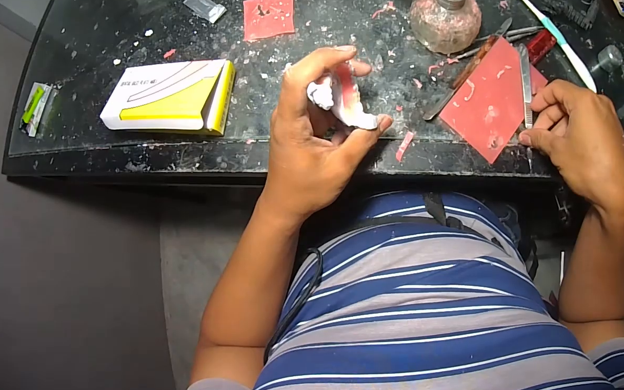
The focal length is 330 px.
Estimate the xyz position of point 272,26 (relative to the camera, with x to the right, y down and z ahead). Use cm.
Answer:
(-4.9, -19.7, 34.3)

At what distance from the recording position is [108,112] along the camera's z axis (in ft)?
1.032

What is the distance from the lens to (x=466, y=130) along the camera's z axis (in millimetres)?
297

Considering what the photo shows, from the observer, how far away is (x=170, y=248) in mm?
1145

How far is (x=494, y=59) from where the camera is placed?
0.941 feet

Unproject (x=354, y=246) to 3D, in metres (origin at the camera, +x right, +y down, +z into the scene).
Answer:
(0.045, 0.055, 0.339)

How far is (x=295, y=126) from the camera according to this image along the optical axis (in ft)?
0.778

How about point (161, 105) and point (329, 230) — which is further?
point (329, 230)

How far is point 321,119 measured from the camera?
29.0cm

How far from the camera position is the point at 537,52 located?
0.280 m

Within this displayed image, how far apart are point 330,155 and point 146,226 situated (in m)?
1.126

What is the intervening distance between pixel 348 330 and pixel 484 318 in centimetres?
12.3

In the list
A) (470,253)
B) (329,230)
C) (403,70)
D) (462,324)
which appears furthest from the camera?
(329,230)

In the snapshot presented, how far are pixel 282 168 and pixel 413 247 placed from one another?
0.149 m

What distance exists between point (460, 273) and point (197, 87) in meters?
0.318

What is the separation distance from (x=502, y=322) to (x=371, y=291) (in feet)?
0.415

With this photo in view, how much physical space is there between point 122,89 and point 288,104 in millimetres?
244

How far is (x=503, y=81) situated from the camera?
28.7cm

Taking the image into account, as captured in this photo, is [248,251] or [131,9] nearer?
[248,251]

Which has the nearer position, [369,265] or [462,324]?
[462,324]

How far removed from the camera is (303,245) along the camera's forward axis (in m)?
0.396

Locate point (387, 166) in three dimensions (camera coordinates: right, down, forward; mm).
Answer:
(75, -28, 315)

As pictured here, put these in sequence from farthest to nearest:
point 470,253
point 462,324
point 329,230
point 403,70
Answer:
point 329,230
point 403,70
point 470,253
point 462,324
